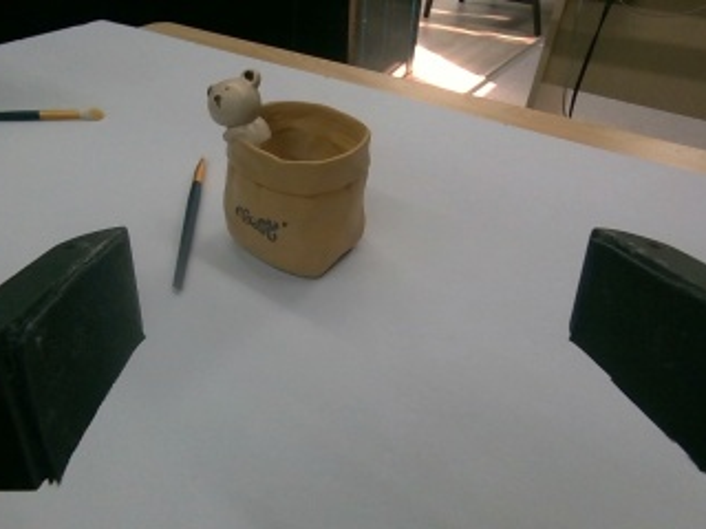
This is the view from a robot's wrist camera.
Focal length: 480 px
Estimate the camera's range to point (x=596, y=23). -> 134.1 cm.
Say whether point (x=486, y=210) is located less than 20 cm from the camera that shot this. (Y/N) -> N.
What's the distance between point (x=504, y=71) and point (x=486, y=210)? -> 246.9 cm.
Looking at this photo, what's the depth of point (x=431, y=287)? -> 27.9 cm.
